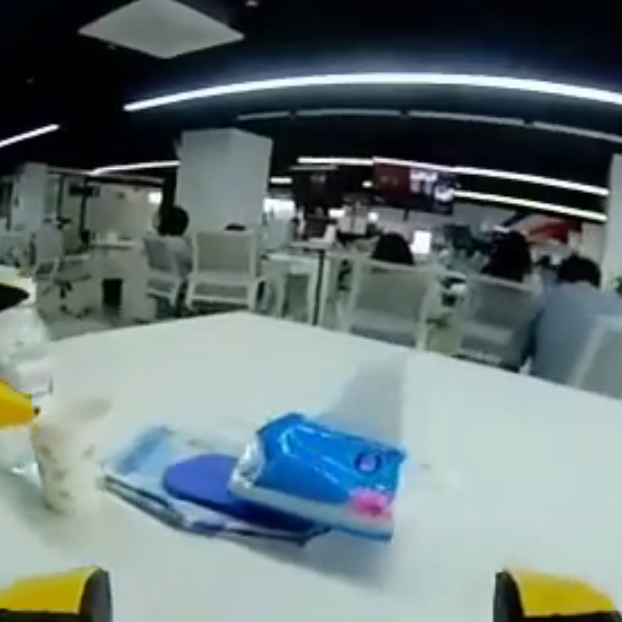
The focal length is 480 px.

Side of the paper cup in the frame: left.
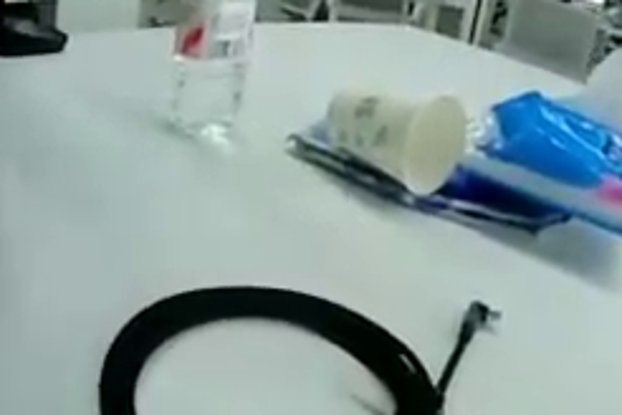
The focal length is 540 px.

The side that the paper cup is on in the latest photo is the right.
